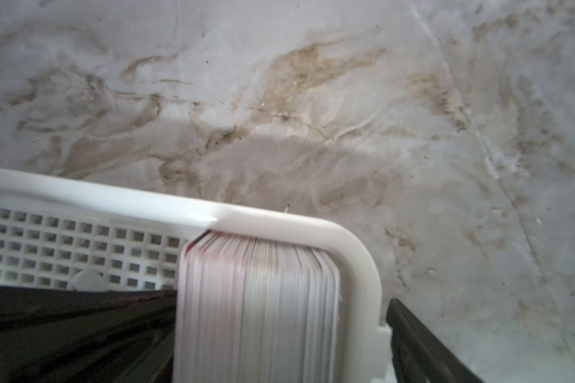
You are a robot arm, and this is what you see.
The in-plane displacement between the gripper axis and the white basket located at (71, 225) amounts to 5.0 in to the left and 0.6 in up.
Depth-wise, along the approach, the white basket located at (71, 225) lies in front of the fingers by 1.5 in.
